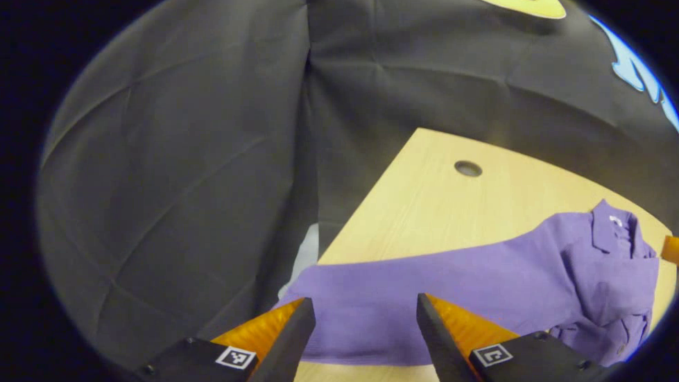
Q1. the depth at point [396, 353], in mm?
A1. Roughly 126 mm.

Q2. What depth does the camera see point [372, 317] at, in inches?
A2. Roughly 6.3 in.

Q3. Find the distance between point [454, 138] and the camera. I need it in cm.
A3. Roughly 43.7 cm.

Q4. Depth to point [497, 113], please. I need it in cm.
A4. Roughly 39.4 cm.

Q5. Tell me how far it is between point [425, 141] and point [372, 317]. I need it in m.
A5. Roughly 0.393 m.

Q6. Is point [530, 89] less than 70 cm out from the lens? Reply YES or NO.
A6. YES.

